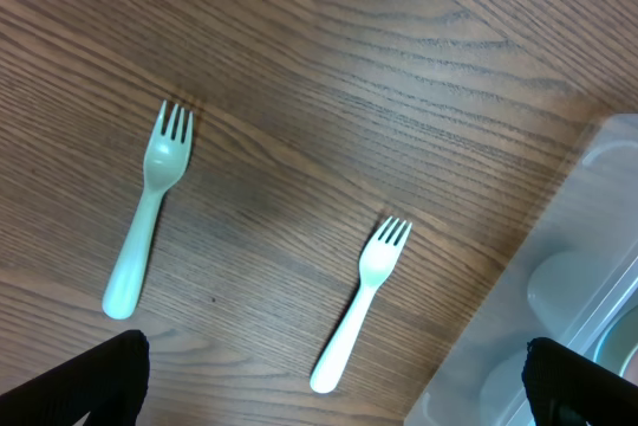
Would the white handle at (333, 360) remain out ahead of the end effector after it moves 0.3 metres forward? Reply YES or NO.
NO
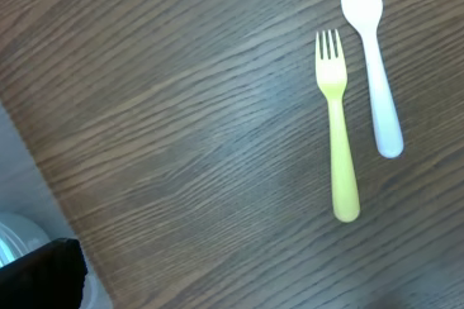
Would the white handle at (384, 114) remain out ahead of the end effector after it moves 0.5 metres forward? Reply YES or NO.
NO
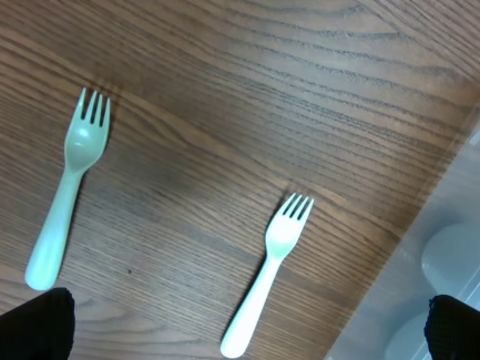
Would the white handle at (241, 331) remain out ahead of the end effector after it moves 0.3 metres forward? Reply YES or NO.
NO
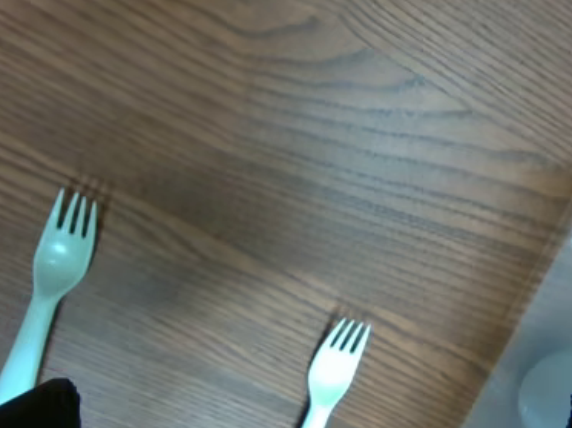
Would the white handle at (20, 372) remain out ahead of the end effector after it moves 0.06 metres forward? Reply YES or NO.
YES
